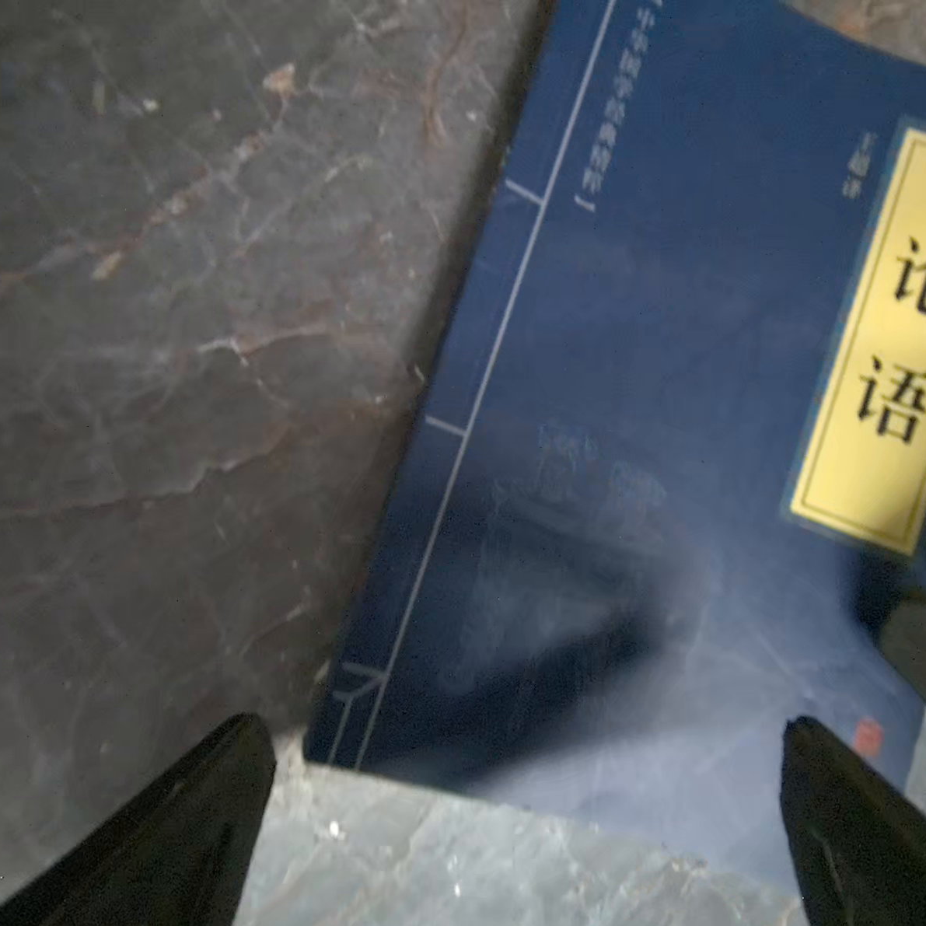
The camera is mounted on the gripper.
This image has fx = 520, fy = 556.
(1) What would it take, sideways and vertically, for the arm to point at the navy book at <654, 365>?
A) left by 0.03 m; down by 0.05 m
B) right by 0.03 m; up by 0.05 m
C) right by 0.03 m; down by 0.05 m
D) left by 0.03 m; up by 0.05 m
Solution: B)
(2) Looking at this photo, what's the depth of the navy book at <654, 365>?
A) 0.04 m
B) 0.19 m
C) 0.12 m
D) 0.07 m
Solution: C)
